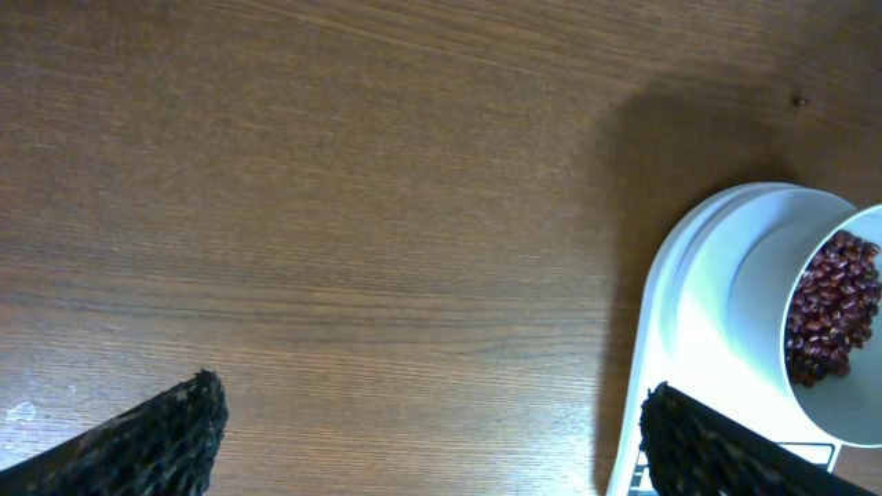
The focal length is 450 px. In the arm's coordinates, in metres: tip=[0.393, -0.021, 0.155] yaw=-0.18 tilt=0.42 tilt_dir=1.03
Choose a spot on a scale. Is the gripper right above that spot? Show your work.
Scale: pixel (684, 356)
Spot straight below the gripper: (395, 288)
Gap right in the picture ≈ 0.161 m
Gap up in the picture ≈ -0.036 m
Picture right, in the arm's axes = (cos(yaw), sin(yaw)) = (cos(-0.18), sin(-0.18)) = (0.984, -0.179)
Picture up, in the arm's axes = (-sin(yaw), cos(yaw)) = (0.179, 0.984)
Move = gap right × picture right + gap up × picture up = 0.161 × (0.984, -0.179) + (-0.036) × (0.179, 0.984) = (0.152, -0.064) m
Target = tip + move = (0.393, -0.021) + (0.152, -0.064) = (0.545, -0.085) m
Length of the move = √(0.152² + (-0.064)²) = 0.165 m
Lined up (within 0.02 m)? 0.165 ≥ 0.02, so no
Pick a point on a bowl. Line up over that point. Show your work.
Bowl: pixel (841, 404)
Spot straight below the gripper: (395, 288)
Gap right in the picture ≈ 0.241 m
Gap up in the picture ≈ -0.060 m
Picture right, in the arm's axes = (cos(yaw), sin(yaw)) = (cos(-0.18), sin(-0.18)) = (0.984, -0.179)
Picture up, in the arm's axes = (-sin(yaw), cos(yaw)) = (0.179, 0.984)
Move = gap right × picture right + gap up × picture up = 0.241 × (0.984, -0.179) + (-0.060) × (0.179, 0.984) = (0.226, -0.102) m
Target = tip + move = (0.393, -0.021) + (0.226, -0.102) = (0.619, -0.123) m
Length of the move = √(0.226² + (-0.102)²) = 0.248 m
Lined up to begin with (within 0.02 m)? 0.248 ≥ 0.02, so no
